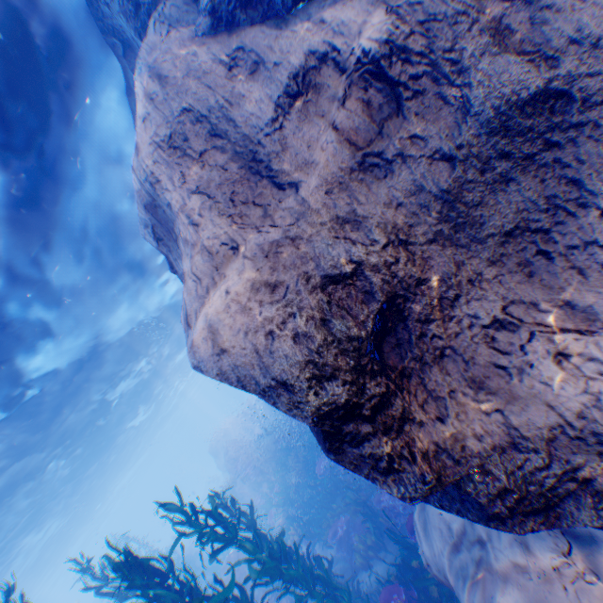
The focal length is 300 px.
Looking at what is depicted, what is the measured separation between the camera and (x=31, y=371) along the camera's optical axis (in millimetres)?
10312

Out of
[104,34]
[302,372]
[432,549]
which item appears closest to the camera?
[302,372]

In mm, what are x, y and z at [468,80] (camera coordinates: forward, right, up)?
(2834, 1572, 2077)

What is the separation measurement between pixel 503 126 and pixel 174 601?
8.58m

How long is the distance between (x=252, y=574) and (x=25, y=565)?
1245 inches

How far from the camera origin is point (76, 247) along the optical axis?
8.84 metres

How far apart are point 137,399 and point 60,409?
12293 mm

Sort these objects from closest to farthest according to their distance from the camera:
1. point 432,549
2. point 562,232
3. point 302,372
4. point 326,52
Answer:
point 302,372 < point 562,232 < point 326,52 < point 432,549

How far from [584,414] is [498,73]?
304 centimetres

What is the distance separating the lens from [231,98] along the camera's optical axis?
402 cm

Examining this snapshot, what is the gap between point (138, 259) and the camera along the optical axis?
12.3 meters

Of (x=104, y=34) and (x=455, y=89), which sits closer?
(x=455, y=89)

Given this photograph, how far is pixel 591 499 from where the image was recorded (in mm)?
2418

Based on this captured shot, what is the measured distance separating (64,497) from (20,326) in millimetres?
22071

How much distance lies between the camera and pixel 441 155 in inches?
118

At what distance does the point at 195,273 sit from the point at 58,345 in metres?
10.6

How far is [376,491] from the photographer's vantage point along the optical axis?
36.6ft

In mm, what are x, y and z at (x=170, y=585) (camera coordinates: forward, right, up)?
(6023, -2626, -5675)

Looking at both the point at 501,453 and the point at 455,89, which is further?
the point at 455,89

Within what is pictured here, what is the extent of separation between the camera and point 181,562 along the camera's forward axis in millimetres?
21297

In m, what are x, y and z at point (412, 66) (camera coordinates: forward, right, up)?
(2.91, 1.07, 2.27)

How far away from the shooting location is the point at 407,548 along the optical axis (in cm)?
759

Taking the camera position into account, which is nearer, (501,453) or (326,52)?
(501,453)
